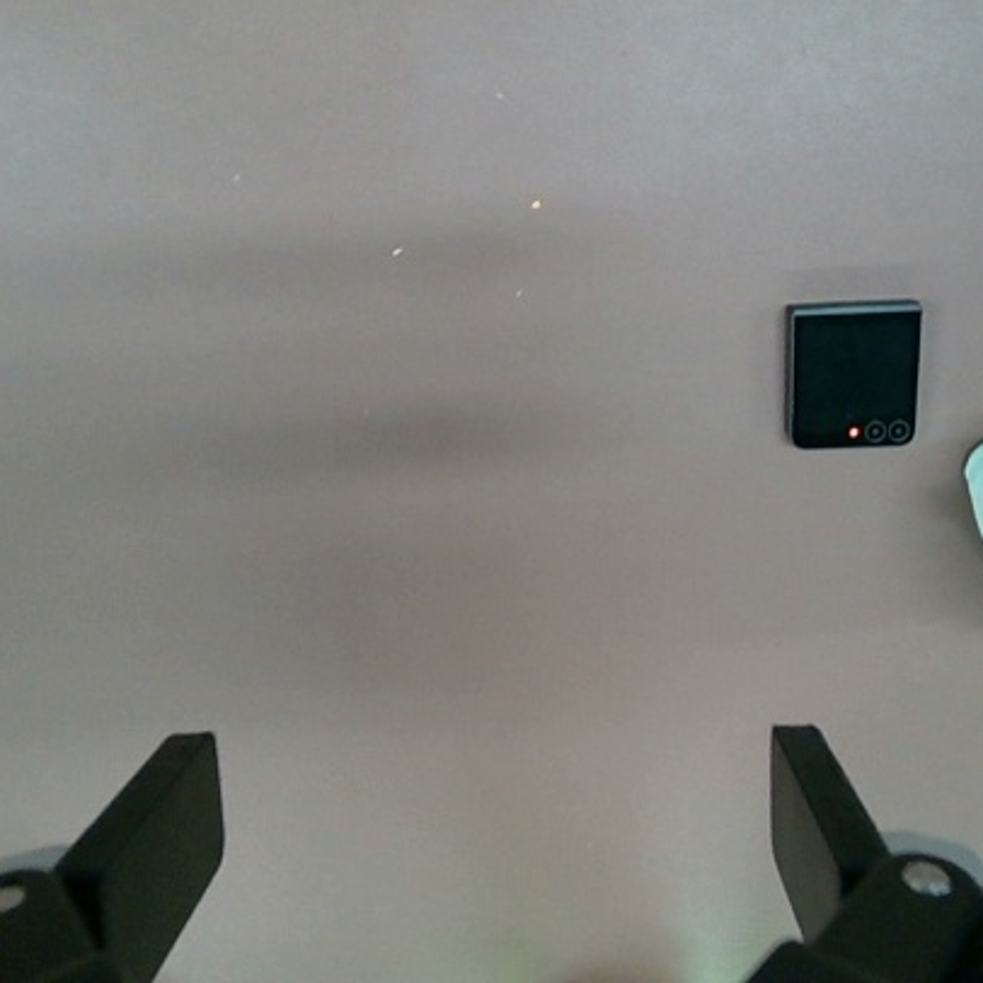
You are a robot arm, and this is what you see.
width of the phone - 0.074 metres
